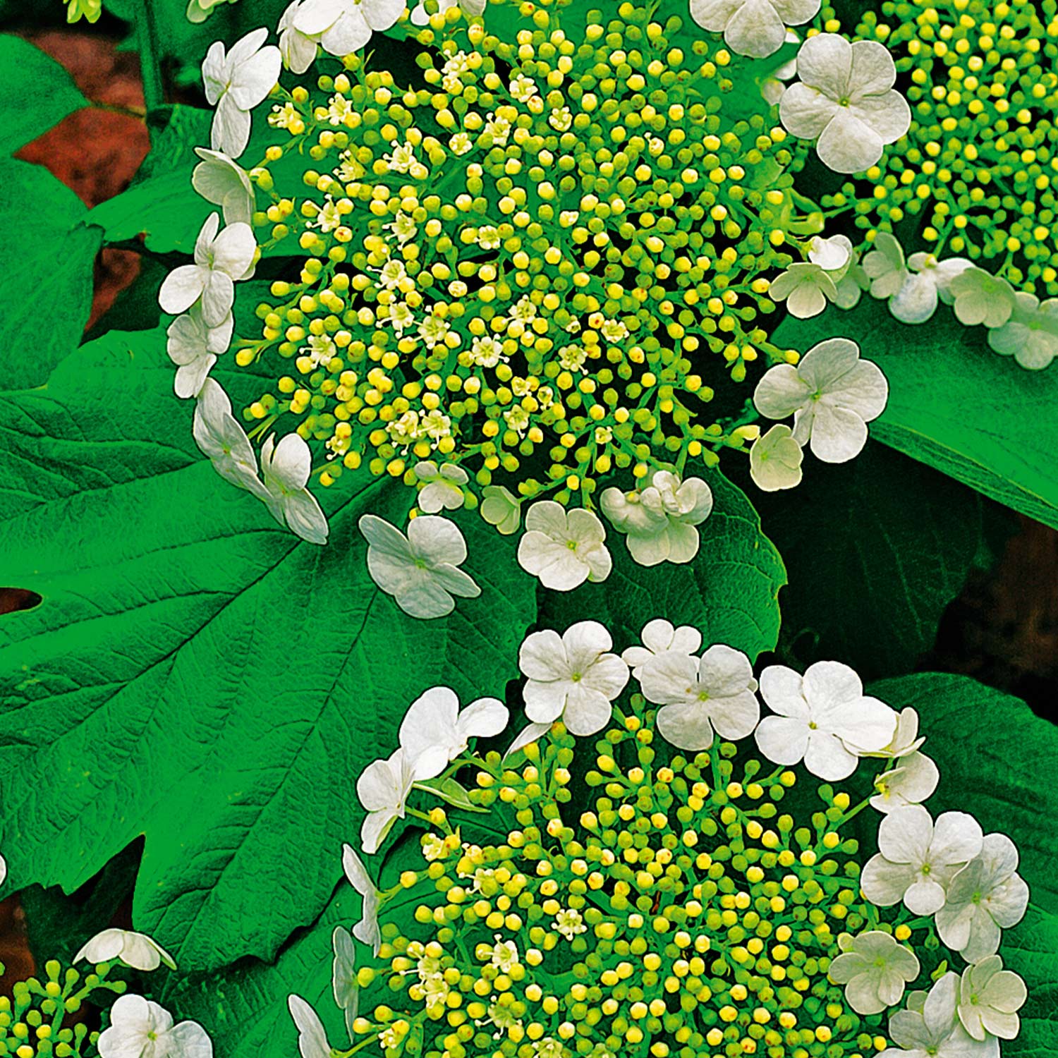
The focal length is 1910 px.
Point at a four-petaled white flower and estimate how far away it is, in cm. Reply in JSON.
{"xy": [821, 719], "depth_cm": 27.2}
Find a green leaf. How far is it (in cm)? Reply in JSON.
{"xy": [690, 587], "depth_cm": 29.2}
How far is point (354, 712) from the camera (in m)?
0.29
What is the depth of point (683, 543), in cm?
28.1
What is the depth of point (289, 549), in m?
0.30
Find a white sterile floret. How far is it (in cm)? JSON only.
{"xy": [846, 101], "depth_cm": 27.6}
